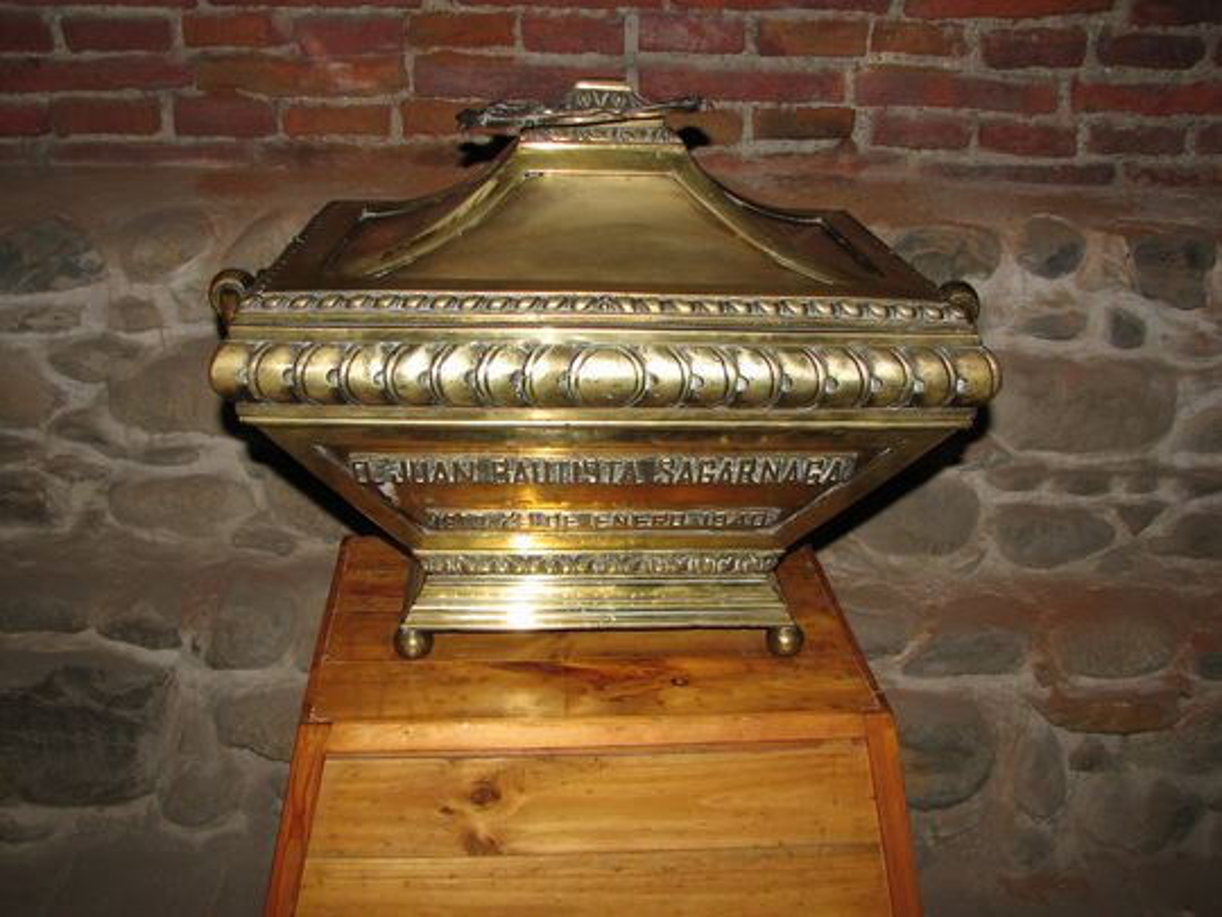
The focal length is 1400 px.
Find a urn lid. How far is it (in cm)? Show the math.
Position in the image: (594, 245)
Opposite edges: (227, 272), (974, 300)
Apparent size = sqrt((974 - 227)^2 + (300 - 272)^2) = 748 px
Real size ≈ 59.4 cm
Depth = focal length * real size / apparent size = 1400 * 59.4 / 748 = 111.2 cm
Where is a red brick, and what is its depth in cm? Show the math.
Position in the image: (299, 75)
Opposite edges: (195, 73), (403, 75)
Apparent size = sqrt((403 - 195)^2 + (75 - 73)^2) = 208 px
Real size ≈ 23.1 cm
Depth = focal length * real size / apparent size = 1400 * 23.1 / 208 = 155.5 cm
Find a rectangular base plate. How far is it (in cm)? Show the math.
Position in the image: (594, 601)
Opposite edges: (408, 610), (784, 601)
Apparent size = sqrt((784 - 408)^2 + (610 - 601)^2) = 376 px
Real size ≈ 32.3 cm
Depth = focal length * real size / apparent size = 1400 * 32.3 / 376 = 120.3 cm
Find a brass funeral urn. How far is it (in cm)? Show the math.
Position in the image: (598, 376)
Opposite edges: (218, 363), (992, 390)
Apparent size = sqrt((992 - 218)^2 + (390 - 363)^2) = 774 px
Real size ≈ 59.8 cm
Depth = focal length * real size / apparent size = 1400 * 59.8 / 774 = 108.2 cm
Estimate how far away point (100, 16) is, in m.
1.51
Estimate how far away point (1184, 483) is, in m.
1.64
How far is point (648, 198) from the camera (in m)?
1.14
